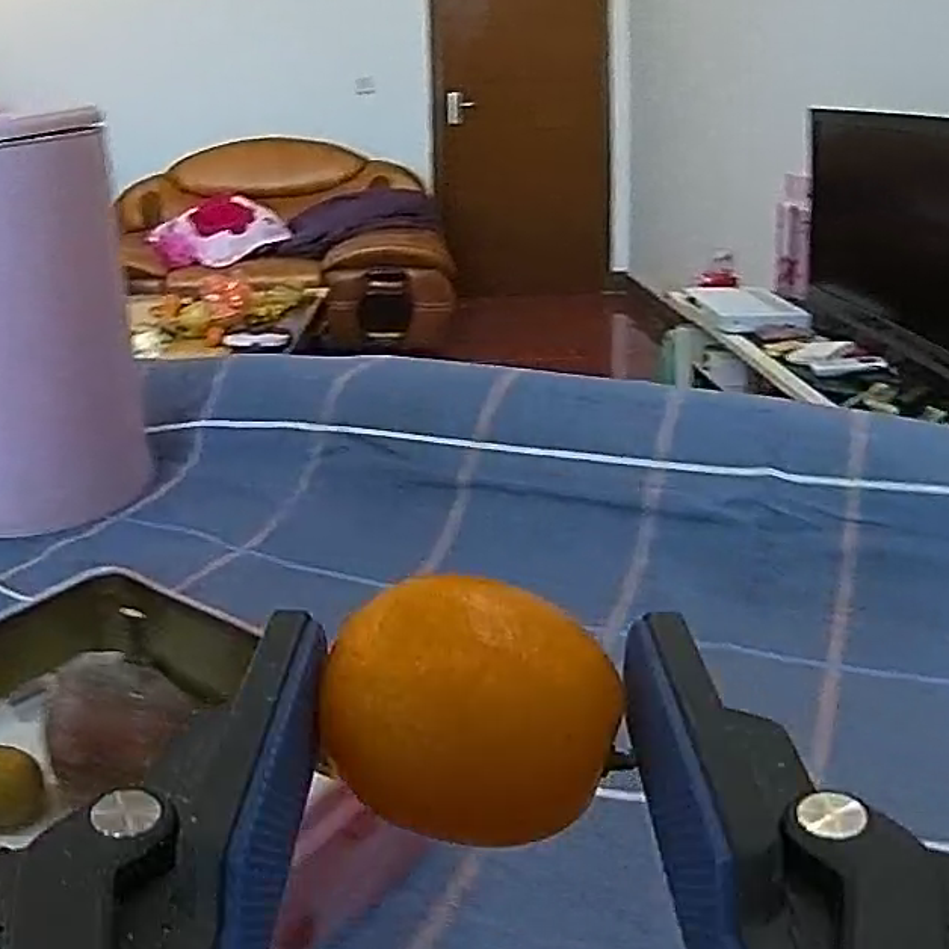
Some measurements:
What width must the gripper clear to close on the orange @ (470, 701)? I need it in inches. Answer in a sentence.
A gripper closing on the orange @ (470, 701) needs an opening of about 1.4 inches.
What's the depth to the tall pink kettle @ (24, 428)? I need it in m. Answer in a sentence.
Along the camera's viewing axis, the tall pink kettle @ (24, 428) is 0.434 meters out.
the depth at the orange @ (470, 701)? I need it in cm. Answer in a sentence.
The range from the camera to the orange @ (470, 701) is 10.4 centimeters.
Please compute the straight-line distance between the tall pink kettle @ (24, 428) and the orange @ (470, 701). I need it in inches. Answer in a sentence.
A straight line from the tall pink kettle @ (24, 428) to the orange @ (470, 701) would be 15.7 inches long.
